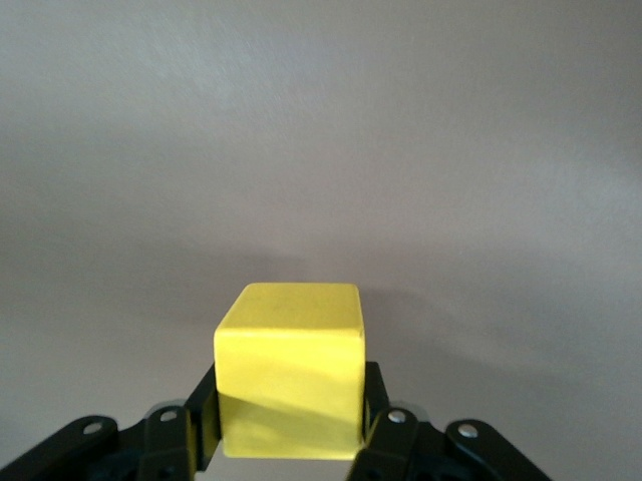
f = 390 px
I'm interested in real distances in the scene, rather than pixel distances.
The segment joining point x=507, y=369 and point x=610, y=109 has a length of 15.0 cm.
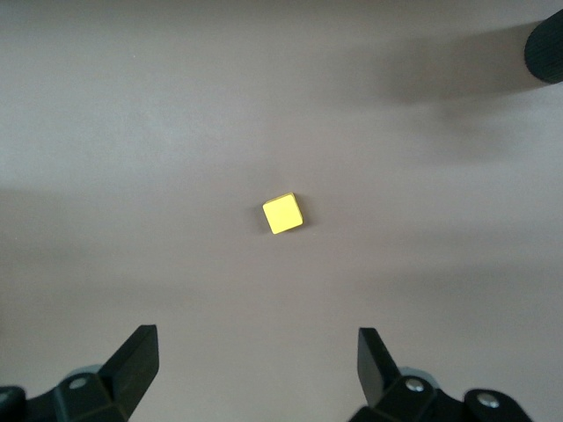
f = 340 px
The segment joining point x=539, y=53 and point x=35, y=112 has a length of 80.4 cm.
